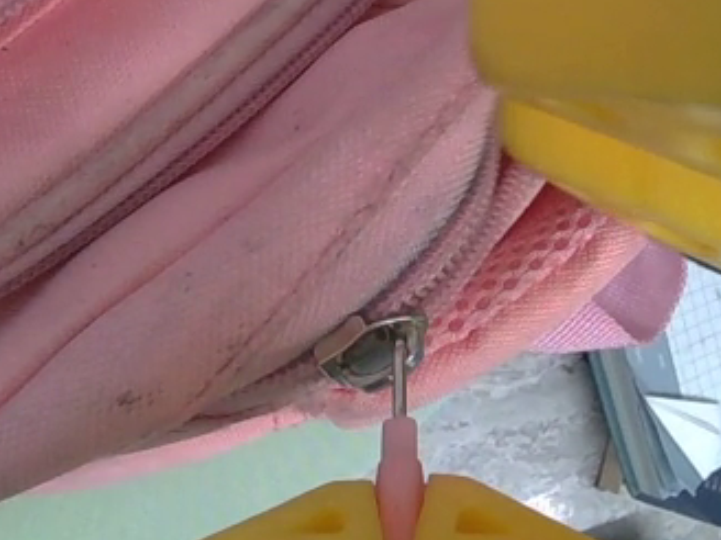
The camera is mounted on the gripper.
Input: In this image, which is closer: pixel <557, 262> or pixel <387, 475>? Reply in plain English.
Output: Between pixel <557, 262> and pixel <387, 475>, the one more in the foreground is pixel <387, 475>.
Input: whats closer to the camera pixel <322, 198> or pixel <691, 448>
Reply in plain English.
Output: Out of pixel <322, 198> and pixel <691, 448>, closest to the camera is pixel <322, 198>.
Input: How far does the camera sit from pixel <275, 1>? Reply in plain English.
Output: Seen from the camera, pixel <275, 1> lies at a depth of 121 millimetres.
